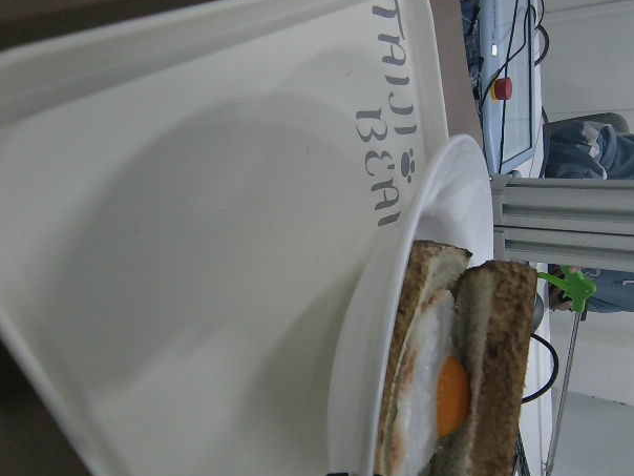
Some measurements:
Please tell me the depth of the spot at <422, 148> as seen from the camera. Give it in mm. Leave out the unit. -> 313
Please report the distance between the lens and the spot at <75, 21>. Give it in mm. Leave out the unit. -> 133
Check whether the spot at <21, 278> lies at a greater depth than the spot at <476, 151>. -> No
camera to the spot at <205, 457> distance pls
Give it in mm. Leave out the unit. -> 183
